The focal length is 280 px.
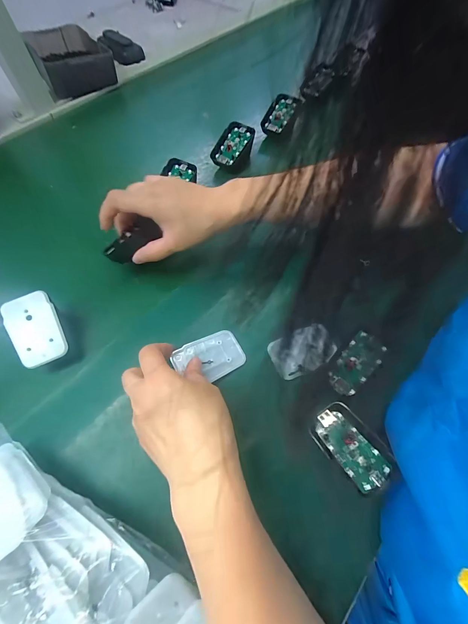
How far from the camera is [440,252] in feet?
0.924

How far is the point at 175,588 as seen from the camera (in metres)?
0.192

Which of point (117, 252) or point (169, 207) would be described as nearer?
point (169, 207)

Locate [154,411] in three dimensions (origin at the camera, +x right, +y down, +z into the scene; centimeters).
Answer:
(-5.5, 6.8, 19.1)

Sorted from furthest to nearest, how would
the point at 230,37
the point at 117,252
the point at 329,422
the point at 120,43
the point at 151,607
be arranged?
1. the point at 230,37
2. the point at 120,43
3. the point at 117,252
4. the point at 329,422
5. the point at 151,607

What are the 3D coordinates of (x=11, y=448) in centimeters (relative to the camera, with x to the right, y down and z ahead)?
(-17.7, 10.9, 22.2)

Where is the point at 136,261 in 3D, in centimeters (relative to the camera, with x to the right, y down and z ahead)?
(-10.8, -5.6, 30.8)

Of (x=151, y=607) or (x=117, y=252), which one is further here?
(x=117, y=252)

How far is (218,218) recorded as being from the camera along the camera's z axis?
273 mm

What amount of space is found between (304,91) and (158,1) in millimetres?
497

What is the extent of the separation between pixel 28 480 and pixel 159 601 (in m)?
0.124

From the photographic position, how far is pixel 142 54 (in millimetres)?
544

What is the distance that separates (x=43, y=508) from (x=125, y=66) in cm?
69.8

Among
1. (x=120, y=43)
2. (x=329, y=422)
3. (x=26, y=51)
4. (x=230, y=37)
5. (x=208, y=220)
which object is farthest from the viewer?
(x=230, y=37)

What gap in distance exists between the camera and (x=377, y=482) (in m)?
0.214

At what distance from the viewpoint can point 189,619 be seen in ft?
0.604

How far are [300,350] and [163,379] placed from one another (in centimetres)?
15.0

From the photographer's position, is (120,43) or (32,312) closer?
(32,312)

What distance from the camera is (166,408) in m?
0.187

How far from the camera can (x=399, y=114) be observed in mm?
531

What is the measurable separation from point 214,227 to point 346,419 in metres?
0.219

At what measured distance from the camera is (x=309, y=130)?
0.486 meters

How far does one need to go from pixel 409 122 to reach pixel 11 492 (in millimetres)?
791
